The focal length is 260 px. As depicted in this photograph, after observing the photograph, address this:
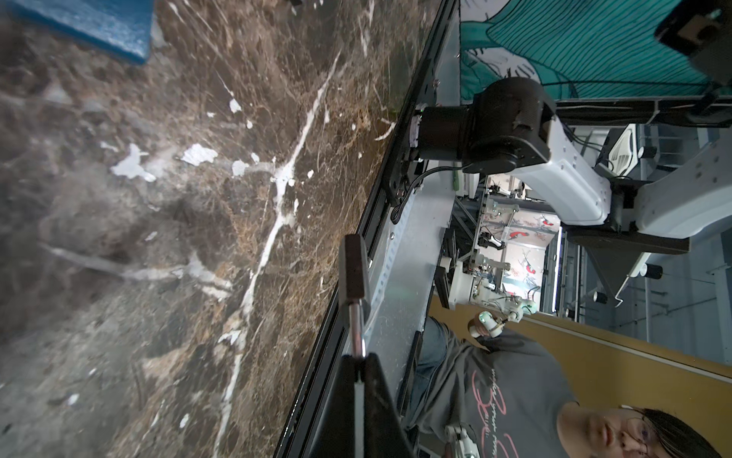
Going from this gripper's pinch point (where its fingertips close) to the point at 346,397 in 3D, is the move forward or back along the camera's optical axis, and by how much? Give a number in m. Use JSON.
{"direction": "back", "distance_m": 0.022}

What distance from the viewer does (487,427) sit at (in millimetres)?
867

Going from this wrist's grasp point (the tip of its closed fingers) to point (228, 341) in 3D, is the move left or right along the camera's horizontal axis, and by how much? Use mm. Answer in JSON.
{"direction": "left", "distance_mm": 71}

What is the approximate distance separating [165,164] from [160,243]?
0.030 meters

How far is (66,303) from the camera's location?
83mm

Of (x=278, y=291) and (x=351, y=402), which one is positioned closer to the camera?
(x=351, y=402)

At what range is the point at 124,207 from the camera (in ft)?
0.303

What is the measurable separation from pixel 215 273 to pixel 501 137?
0.266m

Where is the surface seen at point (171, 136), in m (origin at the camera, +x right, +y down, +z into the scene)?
(-0.074, -0.031, 0.102)

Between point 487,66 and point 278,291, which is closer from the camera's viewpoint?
point 278,291

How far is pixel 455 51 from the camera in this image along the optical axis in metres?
0.497

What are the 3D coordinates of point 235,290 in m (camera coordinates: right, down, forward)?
(-0.067, 0.036, 0.141)

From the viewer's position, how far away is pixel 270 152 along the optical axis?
146 mm

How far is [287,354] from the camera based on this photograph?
0.628ft

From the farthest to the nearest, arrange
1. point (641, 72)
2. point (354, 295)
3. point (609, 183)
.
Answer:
point (641, 72) → point (609, 183) → point (354, 295)

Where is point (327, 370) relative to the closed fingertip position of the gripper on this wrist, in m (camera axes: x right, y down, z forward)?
(-0.029, 0.084, 0.154)

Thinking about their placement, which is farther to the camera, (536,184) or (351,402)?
(536,184)

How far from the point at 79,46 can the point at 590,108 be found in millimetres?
733

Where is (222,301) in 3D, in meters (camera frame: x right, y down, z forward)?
(-0.071, 0.040, 0.135)

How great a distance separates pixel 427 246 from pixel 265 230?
0.460m

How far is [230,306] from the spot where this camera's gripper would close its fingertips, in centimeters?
8.3

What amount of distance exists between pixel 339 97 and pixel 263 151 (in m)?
0.084

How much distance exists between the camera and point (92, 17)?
0.069 meters

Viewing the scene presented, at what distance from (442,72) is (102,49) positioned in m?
0.466

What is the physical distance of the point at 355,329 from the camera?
0.092 meters

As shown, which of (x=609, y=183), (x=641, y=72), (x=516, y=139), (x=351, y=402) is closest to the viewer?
(x=351, y=402)

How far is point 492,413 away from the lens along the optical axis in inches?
34.61
